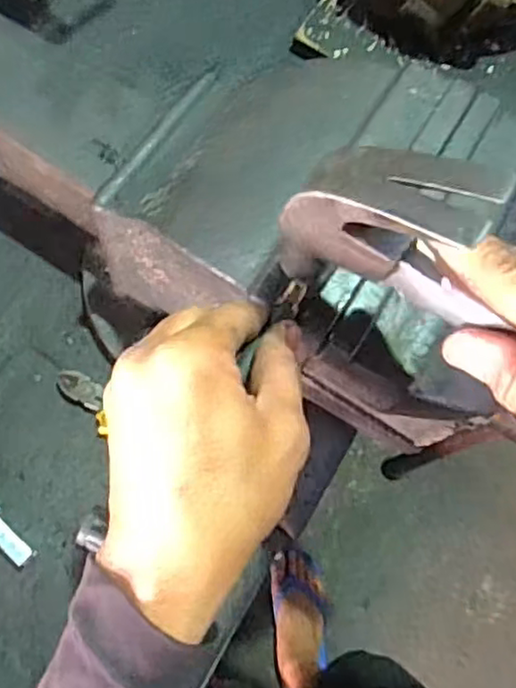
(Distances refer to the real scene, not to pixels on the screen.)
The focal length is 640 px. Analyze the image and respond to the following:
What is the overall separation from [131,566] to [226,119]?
30.1cm

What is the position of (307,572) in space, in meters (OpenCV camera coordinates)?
(0.088, 0.432, 1.376)

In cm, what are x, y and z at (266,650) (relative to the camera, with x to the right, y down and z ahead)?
(0.6, 55.5, 132.4)

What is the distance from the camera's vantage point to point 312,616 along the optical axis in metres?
1.351

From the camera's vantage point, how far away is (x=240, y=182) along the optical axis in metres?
0.388

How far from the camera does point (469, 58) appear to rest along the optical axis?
0.742m

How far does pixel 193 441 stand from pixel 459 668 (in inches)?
53.18

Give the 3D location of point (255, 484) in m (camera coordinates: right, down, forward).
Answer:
(-0.002, 0.051, 0.259)

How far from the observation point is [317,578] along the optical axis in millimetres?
1379

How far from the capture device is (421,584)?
1430 mm

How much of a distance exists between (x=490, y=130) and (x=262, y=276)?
170 mm

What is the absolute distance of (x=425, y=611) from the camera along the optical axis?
4.659ft

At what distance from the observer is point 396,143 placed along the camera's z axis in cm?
37.7

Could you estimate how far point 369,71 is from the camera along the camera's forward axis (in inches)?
15.86

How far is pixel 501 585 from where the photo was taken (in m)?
1.435

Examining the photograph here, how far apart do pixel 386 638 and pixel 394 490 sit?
27.4 cm
